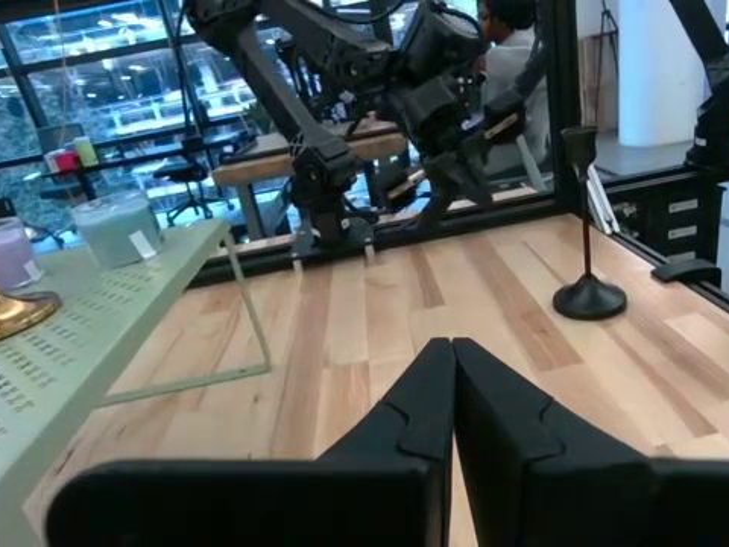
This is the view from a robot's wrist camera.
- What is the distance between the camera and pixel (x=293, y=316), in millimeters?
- 617 millimeters
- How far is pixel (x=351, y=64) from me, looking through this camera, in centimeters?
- 55.2 centimeters
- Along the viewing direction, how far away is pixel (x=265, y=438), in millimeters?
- 410 millimeters
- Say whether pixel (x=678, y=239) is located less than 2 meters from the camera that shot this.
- yes
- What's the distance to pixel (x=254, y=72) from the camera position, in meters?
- 0.617 meters
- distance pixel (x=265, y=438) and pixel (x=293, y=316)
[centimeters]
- 22.2 centimeters
